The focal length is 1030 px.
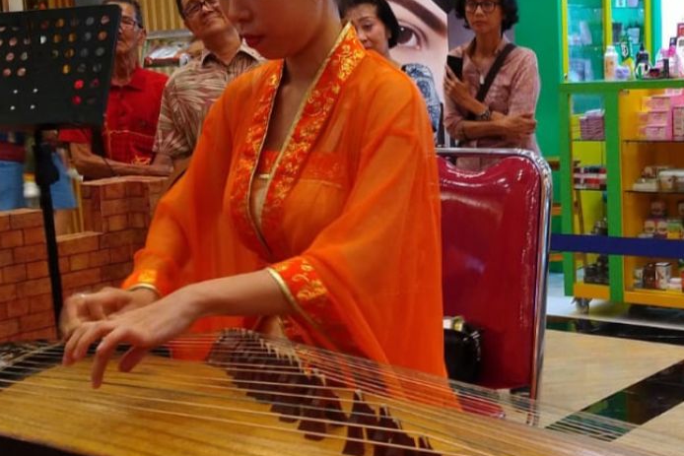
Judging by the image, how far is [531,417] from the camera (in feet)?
4.31

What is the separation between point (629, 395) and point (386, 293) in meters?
2.78

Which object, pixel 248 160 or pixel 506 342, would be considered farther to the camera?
pixel 506 342

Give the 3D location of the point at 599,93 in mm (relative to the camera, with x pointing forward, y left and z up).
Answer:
(5535, -1402, 734)

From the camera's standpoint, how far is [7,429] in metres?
1.37

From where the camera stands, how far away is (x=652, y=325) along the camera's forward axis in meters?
5.30

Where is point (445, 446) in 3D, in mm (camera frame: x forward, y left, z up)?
(1149, -115, -241)

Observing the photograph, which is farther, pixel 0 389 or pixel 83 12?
pixel 83 12

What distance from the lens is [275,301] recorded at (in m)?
1.45

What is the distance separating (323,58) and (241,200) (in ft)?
0.89

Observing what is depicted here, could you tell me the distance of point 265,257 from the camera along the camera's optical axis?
5.68 feet

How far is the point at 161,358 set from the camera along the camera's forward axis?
5.23 feet

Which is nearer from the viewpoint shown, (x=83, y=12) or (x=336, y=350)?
(x=336, y=350)

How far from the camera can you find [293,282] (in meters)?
1.46

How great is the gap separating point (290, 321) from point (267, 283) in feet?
0.78

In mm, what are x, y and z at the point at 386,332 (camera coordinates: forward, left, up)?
(1573, -68, -158)

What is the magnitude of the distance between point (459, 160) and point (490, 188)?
2.74ft

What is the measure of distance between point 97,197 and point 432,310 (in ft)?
6.32

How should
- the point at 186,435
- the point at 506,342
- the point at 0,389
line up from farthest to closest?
the point at 506,342 → the point at 0,389 → the point at 186,435

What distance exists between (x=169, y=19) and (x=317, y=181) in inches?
272

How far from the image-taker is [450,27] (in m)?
4.96

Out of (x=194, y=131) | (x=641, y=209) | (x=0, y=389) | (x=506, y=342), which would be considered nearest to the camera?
(x=0, y=389)

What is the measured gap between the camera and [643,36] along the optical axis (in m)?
8.05
